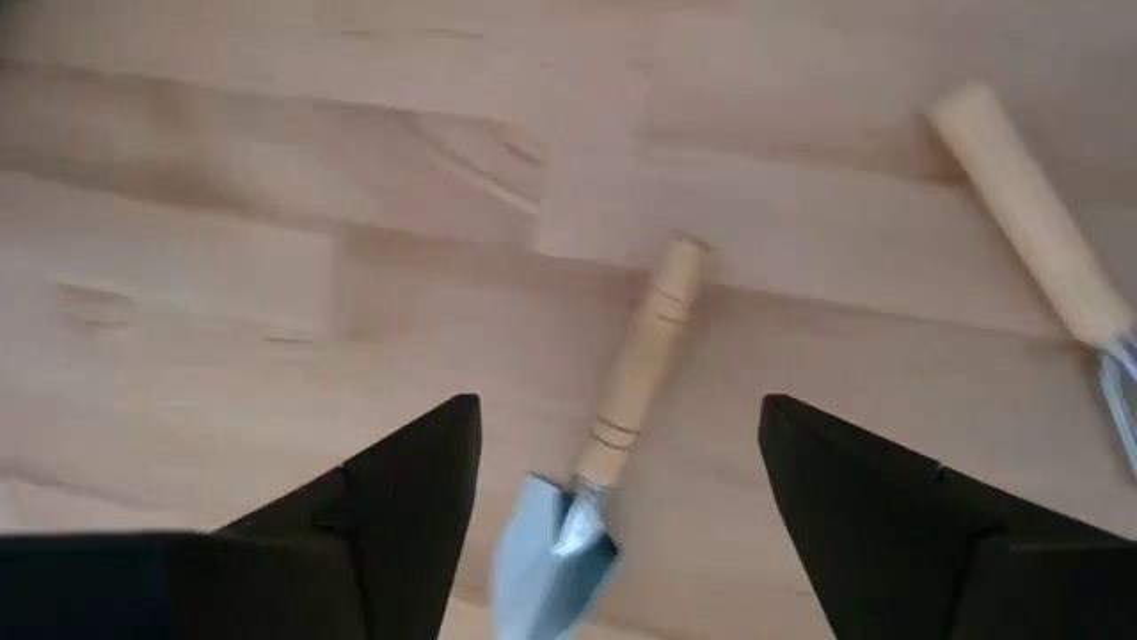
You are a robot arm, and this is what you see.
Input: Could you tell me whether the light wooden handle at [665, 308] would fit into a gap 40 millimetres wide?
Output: yep
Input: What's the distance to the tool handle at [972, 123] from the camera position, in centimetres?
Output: 17.8 centimetres
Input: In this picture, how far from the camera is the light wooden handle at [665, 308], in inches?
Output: 7.8 inches
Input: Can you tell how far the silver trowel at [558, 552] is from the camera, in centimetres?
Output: 21.9 centimetres
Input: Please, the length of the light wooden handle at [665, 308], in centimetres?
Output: 9.4 centimetres
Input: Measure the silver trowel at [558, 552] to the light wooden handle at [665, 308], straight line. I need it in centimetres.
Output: 10.2 centimetres
